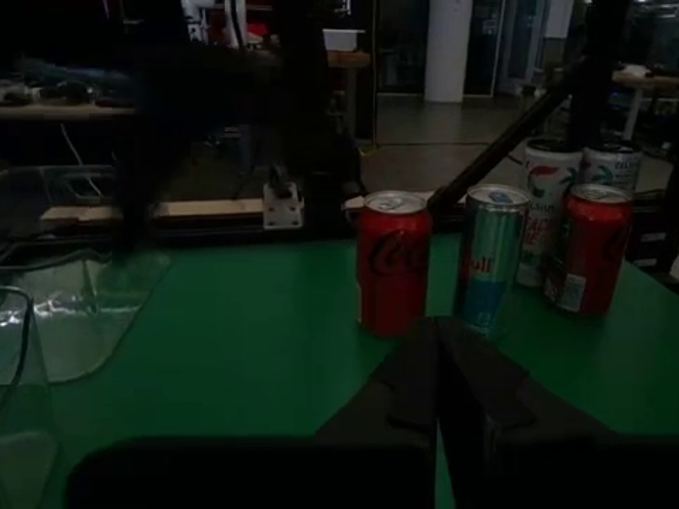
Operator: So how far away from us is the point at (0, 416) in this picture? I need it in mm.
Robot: 345 millimetres.
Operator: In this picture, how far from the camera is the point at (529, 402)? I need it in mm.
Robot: 62 millimetres.
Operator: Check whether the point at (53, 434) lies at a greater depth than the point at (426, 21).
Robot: No.
